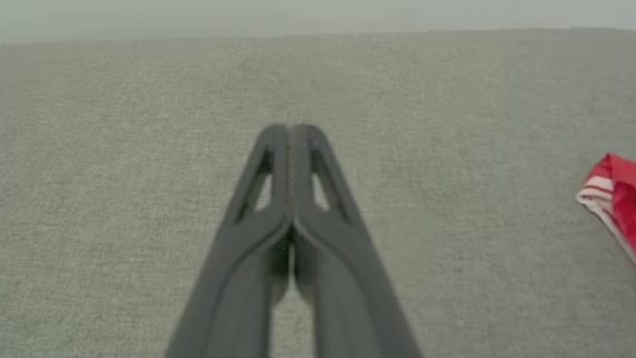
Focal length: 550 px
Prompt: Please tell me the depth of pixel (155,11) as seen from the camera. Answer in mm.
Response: 625

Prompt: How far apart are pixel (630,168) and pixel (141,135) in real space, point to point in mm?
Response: 288

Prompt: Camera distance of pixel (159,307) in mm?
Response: 252

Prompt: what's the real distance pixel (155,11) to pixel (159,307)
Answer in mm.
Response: 473

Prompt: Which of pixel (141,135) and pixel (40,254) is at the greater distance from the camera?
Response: pixel (141,135)

